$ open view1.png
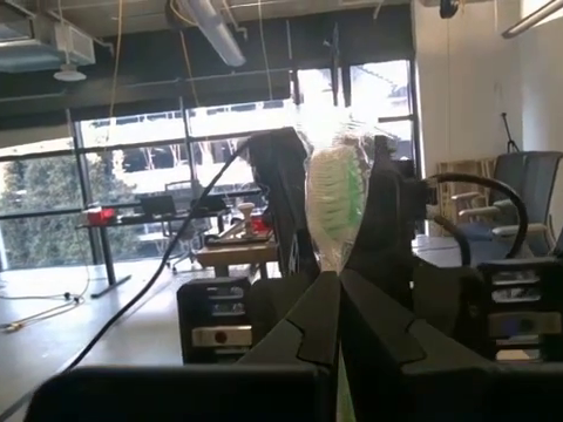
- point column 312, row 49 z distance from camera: 14 ft
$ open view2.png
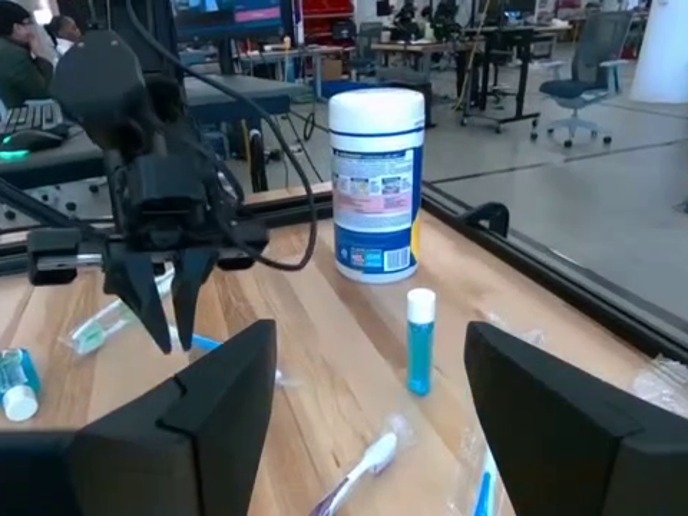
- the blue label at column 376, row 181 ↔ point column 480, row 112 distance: 17 ft
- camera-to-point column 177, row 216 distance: 1 ft
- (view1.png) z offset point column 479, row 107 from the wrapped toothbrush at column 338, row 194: 12 ft
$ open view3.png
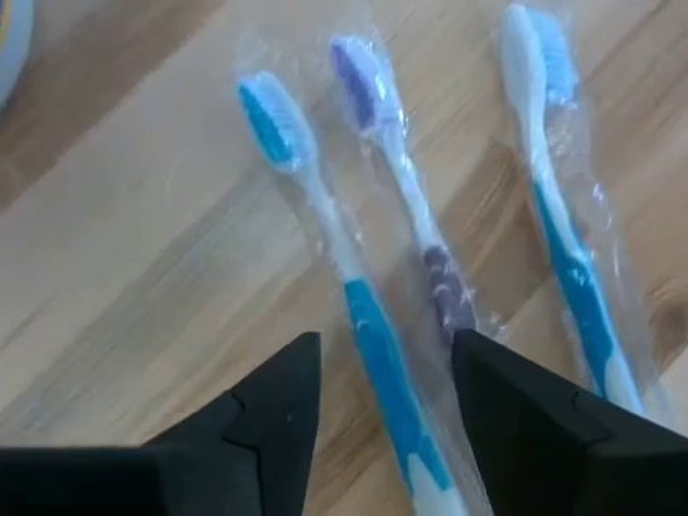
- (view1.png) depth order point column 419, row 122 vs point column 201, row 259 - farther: Point column 419, row 122
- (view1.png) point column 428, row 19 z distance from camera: 13 ft
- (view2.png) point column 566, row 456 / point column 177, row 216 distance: 1 ft
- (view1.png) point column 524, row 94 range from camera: 13 ft
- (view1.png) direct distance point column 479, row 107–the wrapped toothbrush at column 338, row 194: 15 ft
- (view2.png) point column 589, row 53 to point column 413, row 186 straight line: 15 ft
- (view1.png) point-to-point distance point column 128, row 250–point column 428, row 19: 14 ft
